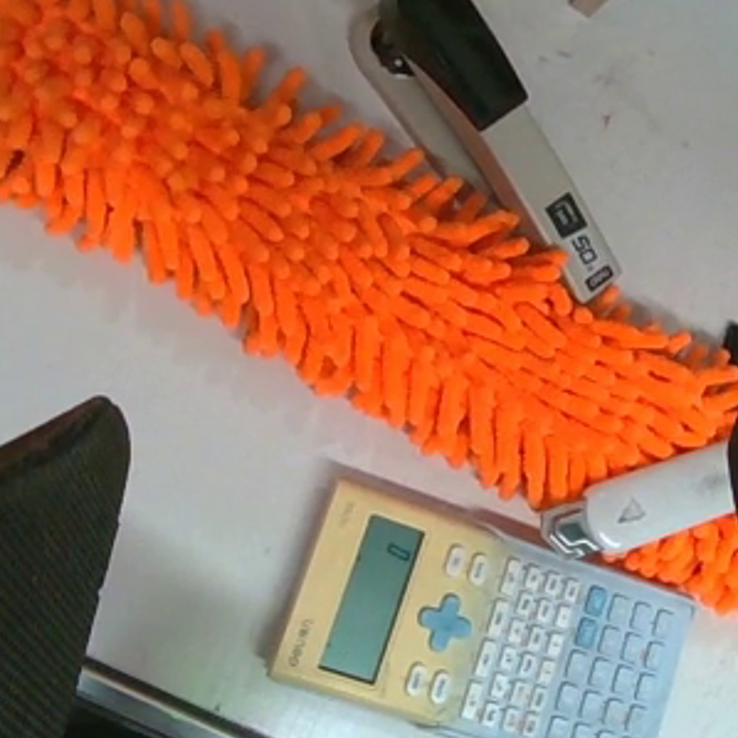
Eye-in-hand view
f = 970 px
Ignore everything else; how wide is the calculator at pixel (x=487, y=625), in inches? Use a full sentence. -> The width of the calculator at pixel (x=487, y=625) is 3.0 inches.
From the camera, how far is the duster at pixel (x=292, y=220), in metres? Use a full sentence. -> The distance between the lens and the duster at pixel (x=292, y=220) is 0.353 metres.
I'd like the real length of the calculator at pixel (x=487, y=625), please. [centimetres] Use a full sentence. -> The actual length of the calculator at pixel (x=487, y=625) is close to 15.9 centimetres.
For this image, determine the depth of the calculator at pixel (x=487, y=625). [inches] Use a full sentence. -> From the viewpoint of this photo, the calculator at pixel (x=487, y=625) is 14.8 inches away.
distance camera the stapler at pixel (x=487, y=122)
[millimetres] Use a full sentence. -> The camera sees the stapler at pixel (x=487, y=122) at a depth of 365 millimetres.
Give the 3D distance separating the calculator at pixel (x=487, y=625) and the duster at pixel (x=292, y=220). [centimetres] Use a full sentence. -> A straight line from the calculator at pixel (x=487, y=625) to the duster at pixel (x=292, y=220) would be 17.2 centimetres long.
